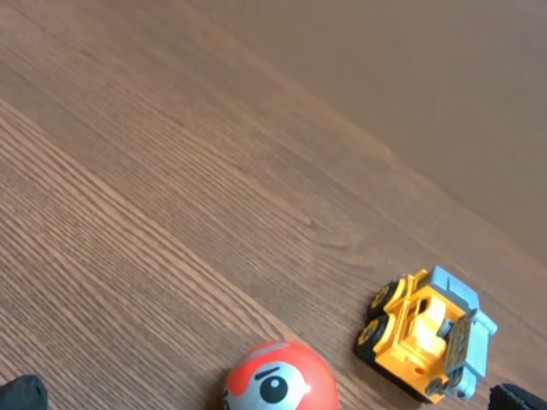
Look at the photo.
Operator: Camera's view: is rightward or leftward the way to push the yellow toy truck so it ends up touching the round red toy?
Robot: leftward
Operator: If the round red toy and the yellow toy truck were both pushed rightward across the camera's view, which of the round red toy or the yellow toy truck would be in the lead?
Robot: the yellow toy truck
